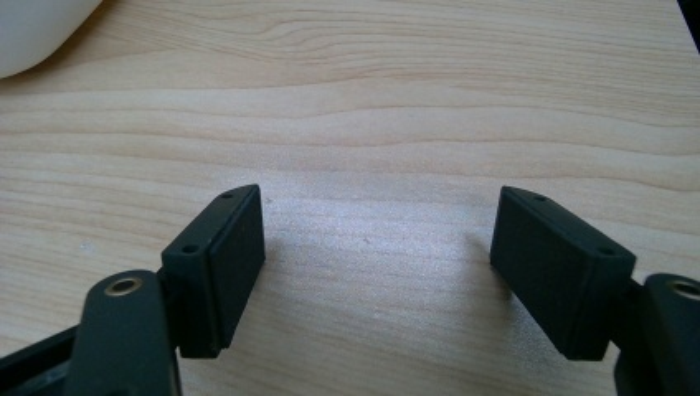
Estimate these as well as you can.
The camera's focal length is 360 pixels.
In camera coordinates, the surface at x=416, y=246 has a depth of 4.2 inches.
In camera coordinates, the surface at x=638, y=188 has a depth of 4.6 inches.
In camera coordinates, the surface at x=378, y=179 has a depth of 4.6 inches.
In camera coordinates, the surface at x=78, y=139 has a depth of 4.9 inches.
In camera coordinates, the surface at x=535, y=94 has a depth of 5.4 inches.
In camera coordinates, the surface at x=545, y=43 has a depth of 5.9 inches.
